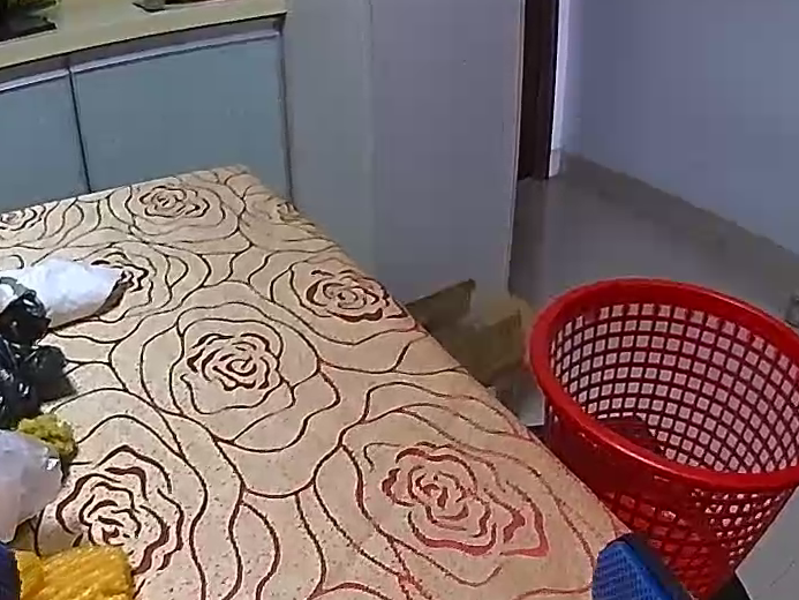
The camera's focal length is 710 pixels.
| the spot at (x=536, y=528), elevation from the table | 0 cm |
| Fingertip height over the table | 12 cm |
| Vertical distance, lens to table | 22 cm |
